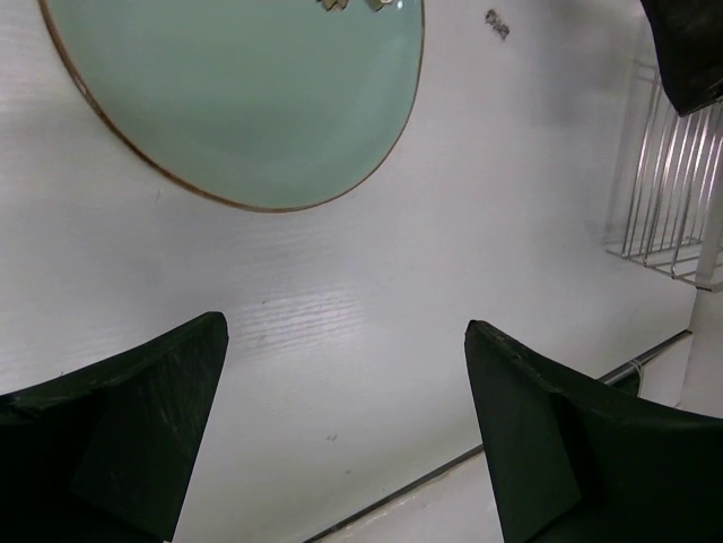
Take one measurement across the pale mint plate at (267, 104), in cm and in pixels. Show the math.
Physical size ≈ 17.6 cm
Edge pixels: (92, 105), (411, 105)
Apparent size = 411 − 92 = 319 px
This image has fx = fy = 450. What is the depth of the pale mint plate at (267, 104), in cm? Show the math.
Distance = focal length × physical size / apparent size = 450 × 17.6 / 319 = 24.8 cm
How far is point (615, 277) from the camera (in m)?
0.54
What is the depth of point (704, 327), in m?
0.73
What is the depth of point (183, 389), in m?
0.12
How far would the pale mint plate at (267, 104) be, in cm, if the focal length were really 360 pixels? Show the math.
Distance = focal length × physical size / apparent size = 360 × 17.6 / 319 = 19.9 cm
